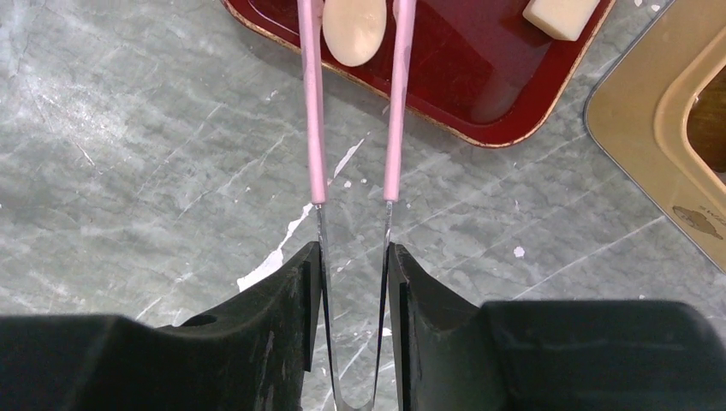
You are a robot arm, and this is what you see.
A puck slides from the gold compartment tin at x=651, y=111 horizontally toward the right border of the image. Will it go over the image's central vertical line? No
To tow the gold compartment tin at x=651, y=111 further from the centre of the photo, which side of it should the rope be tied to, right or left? Right
